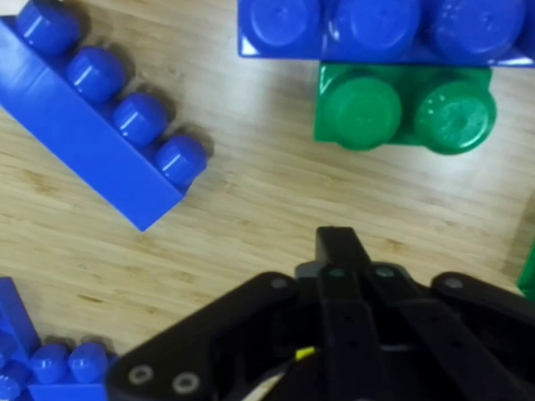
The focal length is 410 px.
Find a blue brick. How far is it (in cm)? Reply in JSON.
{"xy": [54, 91], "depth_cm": 21.4}
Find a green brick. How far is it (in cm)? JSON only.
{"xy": [408, 105], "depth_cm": 16.7}
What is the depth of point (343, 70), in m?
0.16
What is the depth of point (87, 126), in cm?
22.1
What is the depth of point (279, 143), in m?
0.25
